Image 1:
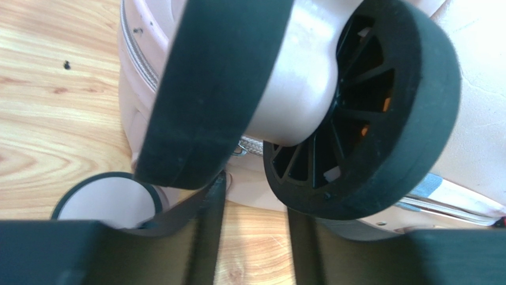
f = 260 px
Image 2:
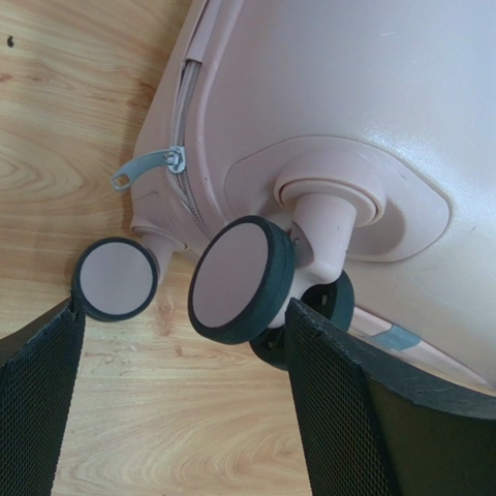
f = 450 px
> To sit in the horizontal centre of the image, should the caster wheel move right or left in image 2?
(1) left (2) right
(2) right
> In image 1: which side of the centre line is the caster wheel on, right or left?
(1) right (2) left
(1) right
